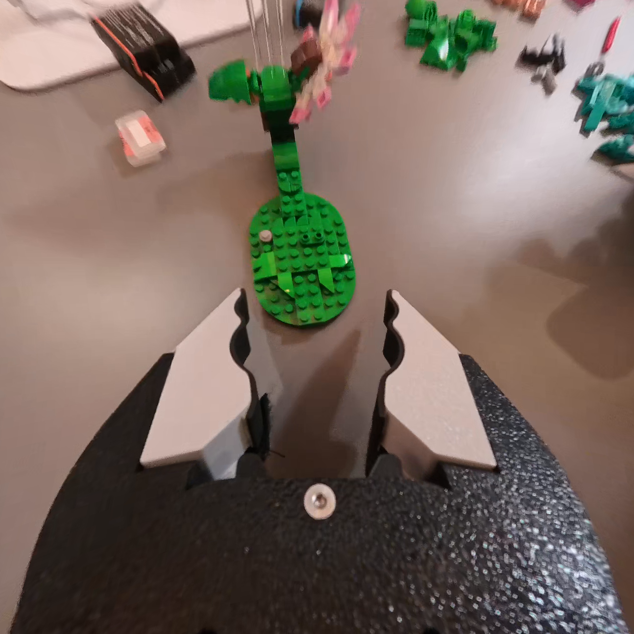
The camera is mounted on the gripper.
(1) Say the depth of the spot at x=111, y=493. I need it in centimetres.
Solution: 5.4 cm
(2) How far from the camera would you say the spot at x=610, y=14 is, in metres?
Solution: 0.250 m
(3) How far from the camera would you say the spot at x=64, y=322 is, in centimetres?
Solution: 15.9 cm
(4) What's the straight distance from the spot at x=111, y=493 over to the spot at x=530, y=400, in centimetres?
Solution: 19.0 cm
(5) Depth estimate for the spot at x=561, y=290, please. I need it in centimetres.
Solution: 17.1 cm
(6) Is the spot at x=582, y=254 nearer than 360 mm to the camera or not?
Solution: Yes
